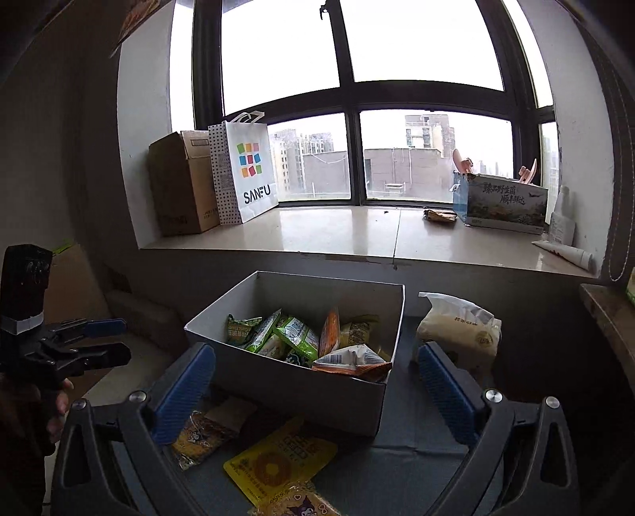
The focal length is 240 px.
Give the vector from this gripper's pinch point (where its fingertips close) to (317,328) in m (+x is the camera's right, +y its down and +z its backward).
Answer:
(0.008, 0.069, -0.347)

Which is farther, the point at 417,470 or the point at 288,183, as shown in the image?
the point at 288,183

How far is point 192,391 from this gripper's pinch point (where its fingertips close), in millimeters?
69

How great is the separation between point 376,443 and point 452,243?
46.0 cm

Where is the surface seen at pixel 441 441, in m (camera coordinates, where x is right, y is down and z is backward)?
(0.169, 0.218, -0.231)

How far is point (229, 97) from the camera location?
976 millimetres

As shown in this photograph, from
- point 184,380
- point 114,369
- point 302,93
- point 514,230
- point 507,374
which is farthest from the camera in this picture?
point 302,93

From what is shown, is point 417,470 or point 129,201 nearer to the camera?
point 417,470

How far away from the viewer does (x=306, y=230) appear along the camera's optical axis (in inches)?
27.00

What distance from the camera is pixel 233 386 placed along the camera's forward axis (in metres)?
0.333

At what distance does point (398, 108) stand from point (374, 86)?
0.129 metres

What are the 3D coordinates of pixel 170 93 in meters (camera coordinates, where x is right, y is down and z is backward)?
(-0.657, -0.839, -0.747)

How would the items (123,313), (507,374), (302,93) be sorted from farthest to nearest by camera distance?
(123,313), (302,93), (507,374)

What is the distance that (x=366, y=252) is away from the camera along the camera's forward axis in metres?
0.496

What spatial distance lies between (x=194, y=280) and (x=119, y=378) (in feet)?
1.686

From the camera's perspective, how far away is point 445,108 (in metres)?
0.677

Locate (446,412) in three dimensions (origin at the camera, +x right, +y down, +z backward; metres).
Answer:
(0.052, 0.054, -0.074)

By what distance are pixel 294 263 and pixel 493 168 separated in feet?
2.935

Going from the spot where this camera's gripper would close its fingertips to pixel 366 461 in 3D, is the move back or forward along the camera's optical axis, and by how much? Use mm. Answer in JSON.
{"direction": "forward", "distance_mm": 102}

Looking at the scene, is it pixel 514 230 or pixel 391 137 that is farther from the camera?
pixel 391 137

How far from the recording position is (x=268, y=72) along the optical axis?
2.809 feet

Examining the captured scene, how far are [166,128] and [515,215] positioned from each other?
1.377 metres

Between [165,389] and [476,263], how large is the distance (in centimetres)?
50.1

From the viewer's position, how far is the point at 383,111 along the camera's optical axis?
0.795 metres

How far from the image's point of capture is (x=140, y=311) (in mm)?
830

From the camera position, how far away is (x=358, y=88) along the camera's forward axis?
2.484 ft

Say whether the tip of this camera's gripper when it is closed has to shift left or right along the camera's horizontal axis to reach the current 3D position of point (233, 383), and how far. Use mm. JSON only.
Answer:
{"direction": "left", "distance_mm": 120}
